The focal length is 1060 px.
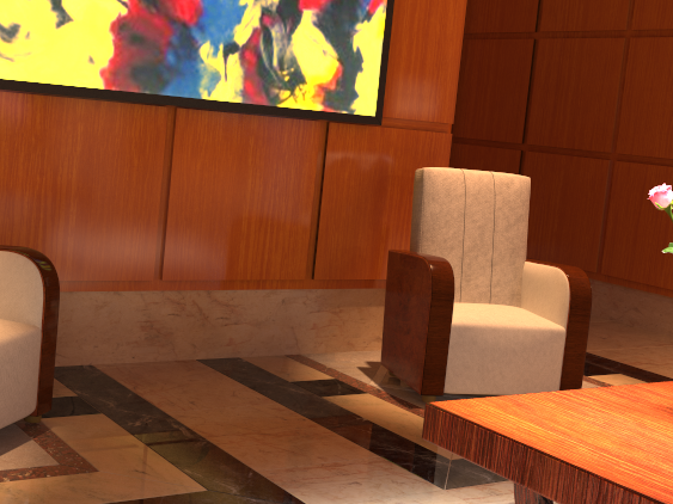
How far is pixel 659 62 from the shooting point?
6731 mm

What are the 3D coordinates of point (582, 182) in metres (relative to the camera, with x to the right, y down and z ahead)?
(1.66, -0.47, 7.23)

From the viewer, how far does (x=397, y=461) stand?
3652 millimetres

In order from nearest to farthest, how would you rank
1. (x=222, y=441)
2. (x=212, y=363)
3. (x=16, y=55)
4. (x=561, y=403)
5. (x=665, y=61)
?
(x=561, y=403) → (x=222, y=441) → (x=16, y=55) → (x=212, y=363) → (x=665, y=61)

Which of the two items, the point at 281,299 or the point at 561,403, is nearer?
the point at 561,403

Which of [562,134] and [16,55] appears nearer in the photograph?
[16,55]

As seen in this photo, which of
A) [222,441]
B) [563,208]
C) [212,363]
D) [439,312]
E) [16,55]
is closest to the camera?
[222,441]

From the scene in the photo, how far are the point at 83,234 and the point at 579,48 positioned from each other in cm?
419

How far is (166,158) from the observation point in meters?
4.52

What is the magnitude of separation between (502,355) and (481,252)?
22.3 inches

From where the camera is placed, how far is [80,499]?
299 cm

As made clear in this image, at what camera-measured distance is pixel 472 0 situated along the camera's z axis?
8107 millimetres

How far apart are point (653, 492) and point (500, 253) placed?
299 centimetres

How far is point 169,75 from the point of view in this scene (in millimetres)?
4372

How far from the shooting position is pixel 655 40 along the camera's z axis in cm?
675

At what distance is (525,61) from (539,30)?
0.79 ft

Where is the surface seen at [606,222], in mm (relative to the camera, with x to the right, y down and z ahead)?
(1778, -196, 7090)

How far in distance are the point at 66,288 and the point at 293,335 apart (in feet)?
3.91

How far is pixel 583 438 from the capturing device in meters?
2.21

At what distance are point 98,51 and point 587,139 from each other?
13.2 feet

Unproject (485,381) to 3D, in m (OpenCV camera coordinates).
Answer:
(0.62, 0.54, 4.47)

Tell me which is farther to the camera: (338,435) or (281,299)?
(281,299)

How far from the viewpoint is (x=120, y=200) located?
14.4ft
